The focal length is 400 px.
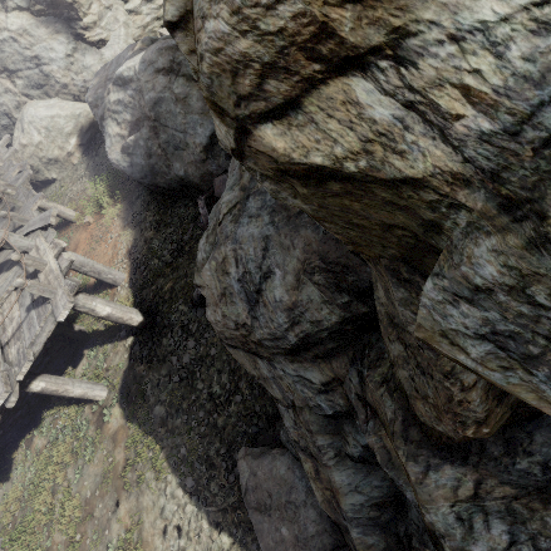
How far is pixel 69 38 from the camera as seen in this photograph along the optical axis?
14938 millimetres

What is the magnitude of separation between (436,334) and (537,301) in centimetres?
40

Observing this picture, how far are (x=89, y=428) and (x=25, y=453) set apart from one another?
9.64 feet

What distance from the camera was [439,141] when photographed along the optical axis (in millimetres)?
1173

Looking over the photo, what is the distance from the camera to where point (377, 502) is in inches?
207

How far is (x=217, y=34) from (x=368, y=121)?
0.62m

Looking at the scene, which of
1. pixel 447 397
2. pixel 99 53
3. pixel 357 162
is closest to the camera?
pixel 357 162

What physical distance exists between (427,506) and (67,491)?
10.1 m

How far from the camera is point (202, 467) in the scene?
8.39 m

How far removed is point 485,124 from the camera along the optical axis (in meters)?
1.08

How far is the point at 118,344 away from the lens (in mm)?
11221

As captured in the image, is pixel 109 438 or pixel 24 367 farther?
pixel 109 438

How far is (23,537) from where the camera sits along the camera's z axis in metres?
10.4

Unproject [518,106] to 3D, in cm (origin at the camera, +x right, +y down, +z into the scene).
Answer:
(65, -45, 100)

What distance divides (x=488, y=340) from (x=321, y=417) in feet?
14.3

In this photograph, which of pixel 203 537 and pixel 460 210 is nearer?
pixel 460 210

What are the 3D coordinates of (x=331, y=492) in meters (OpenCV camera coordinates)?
(0.74, 2.75, 5.55)

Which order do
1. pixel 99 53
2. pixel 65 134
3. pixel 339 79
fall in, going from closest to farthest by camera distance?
1. pixel 339 79
2. pixel 99 53
3. pixel 65 134

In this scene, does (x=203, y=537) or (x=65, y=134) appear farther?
(x=65, y=134)

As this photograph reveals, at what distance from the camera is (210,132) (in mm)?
9367

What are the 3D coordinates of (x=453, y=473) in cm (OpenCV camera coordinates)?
(129, 140, 306)

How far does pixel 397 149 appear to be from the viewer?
1.27 m

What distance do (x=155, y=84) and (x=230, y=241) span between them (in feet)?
21.1
